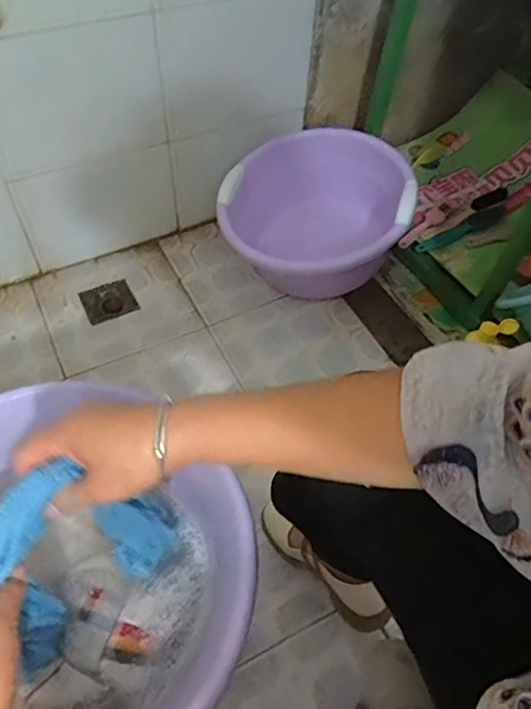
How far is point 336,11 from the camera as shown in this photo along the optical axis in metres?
1.132

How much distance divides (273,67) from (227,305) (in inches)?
20.92

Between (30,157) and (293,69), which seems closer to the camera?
(30,157)

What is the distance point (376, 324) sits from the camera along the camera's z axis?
3.846 ft

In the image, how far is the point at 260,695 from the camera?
0.771 m

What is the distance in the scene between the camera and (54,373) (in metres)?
1.106

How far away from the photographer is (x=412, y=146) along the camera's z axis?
146.5 centimetres

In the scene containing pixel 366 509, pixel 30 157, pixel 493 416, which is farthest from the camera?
pixel 30 157

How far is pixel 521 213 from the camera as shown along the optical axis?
50.40 inches

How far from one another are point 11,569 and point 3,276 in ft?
3.140

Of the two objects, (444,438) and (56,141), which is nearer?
(444,438)

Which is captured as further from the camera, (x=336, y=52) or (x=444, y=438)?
(x=336, y=52)

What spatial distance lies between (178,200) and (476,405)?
106.0 centimetres

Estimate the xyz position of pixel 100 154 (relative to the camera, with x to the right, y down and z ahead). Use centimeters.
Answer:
(-33.3, -40.2, 111.5)

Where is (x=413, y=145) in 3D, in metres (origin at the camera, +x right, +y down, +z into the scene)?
(0.390, -0.549, 1.455)

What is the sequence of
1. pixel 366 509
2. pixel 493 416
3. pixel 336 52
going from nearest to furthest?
pixel 493 416 → pixel 366 509 → pixel 336 52

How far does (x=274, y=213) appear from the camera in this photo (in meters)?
1.345

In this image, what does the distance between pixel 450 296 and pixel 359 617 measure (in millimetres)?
692

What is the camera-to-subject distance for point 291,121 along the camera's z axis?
4.222 feet

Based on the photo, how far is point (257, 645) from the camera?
31.66 inches

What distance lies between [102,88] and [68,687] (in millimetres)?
948

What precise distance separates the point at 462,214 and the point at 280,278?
45.0cm

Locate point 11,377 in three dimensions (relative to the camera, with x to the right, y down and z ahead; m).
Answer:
(-0.502, 0.046, 1.091)
